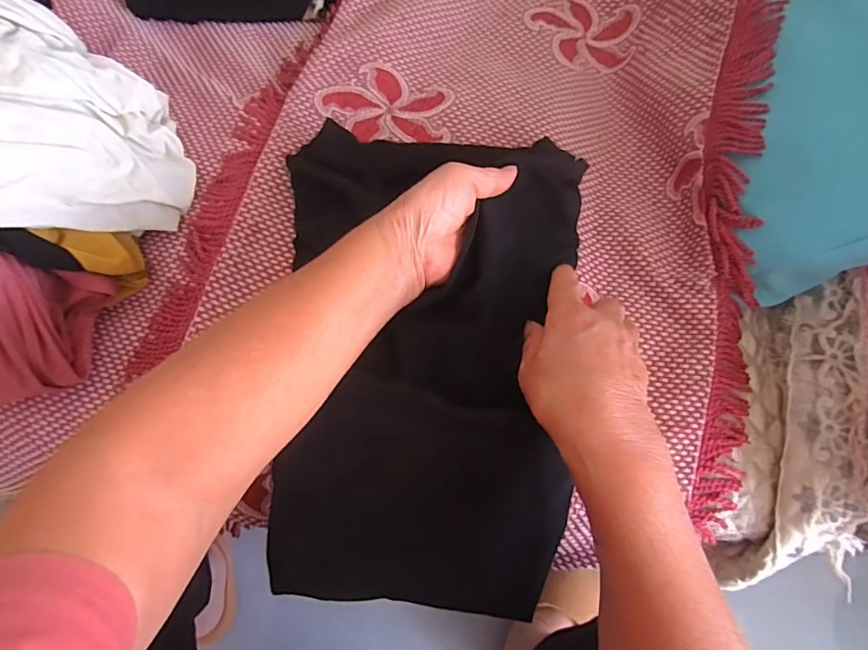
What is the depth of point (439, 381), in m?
0.340
